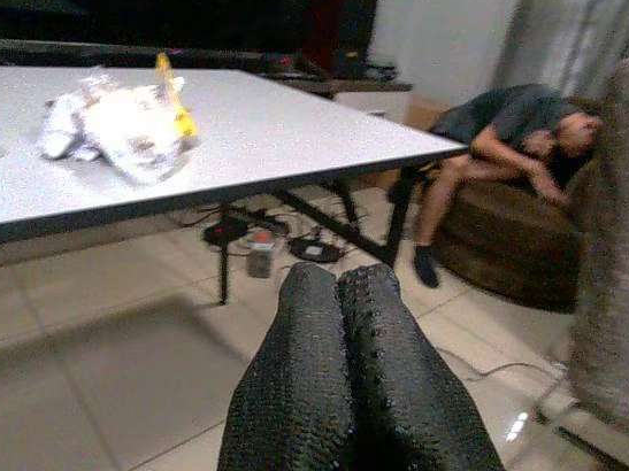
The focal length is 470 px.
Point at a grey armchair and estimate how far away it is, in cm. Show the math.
Pixel: (624, 262)
Edges: (618, 64), (618, 427)
Size in pixels = 427 − 64 = 363 px
Actual size ≈ 58.4 cm
Distance = focal length × actual size ÷ size in pixels = 470 × 58.4 ÷ 363 = 75.6 cm
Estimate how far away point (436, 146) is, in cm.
78.4
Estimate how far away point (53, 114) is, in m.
0.52
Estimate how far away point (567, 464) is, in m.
1.03
